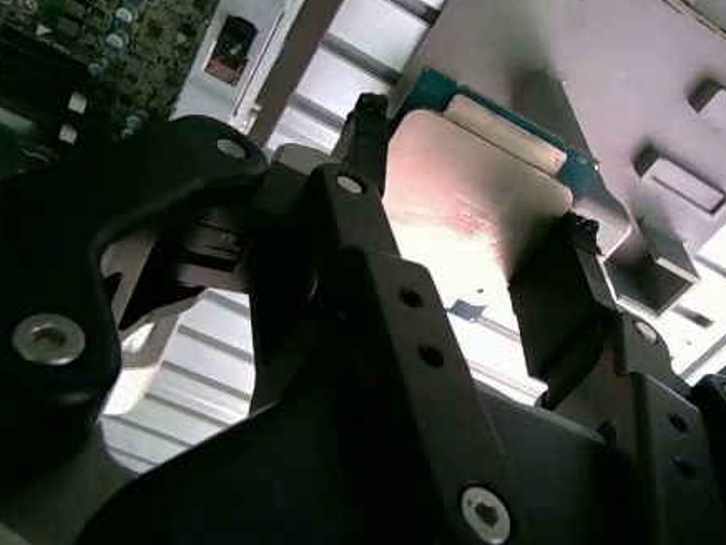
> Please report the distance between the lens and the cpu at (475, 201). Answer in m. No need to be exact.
0.14 m.
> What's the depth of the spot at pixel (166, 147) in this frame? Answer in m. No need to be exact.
0.10 m.
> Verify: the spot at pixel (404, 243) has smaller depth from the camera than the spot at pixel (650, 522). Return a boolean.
False
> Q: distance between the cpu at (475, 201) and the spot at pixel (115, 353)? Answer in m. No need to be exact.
0.09 m.
